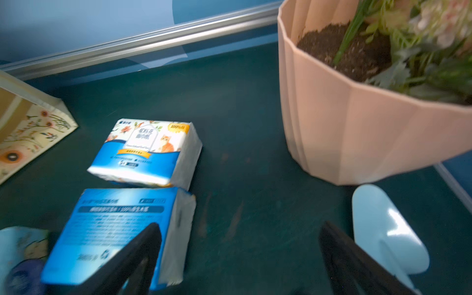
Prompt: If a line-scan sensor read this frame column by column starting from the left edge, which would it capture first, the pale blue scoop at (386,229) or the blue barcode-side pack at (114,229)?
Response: the blue barcode-side pack

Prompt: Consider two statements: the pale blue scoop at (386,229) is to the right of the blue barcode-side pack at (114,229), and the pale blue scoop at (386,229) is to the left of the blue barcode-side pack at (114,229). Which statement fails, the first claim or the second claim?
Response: the second claim

